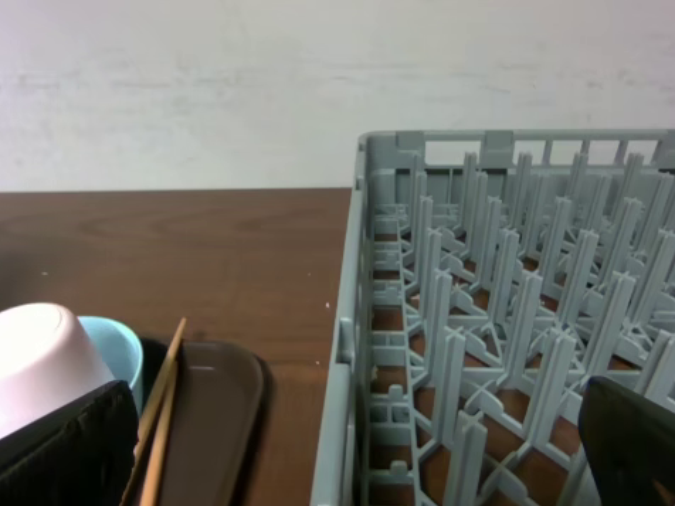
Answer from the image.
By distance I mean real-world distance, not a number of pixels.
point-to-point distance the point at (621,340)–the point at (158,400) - 12.6 in.
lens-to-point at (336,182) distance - 24.2 in.
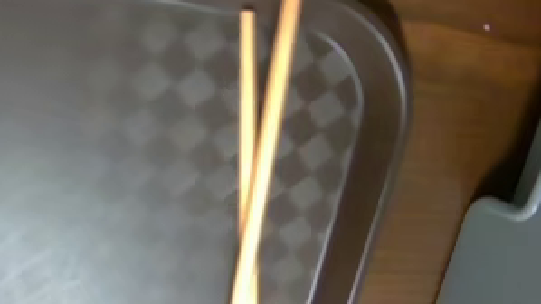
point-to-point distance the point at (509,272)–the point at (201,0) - 6.2 in.
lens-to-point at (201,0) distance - 8.5 in.
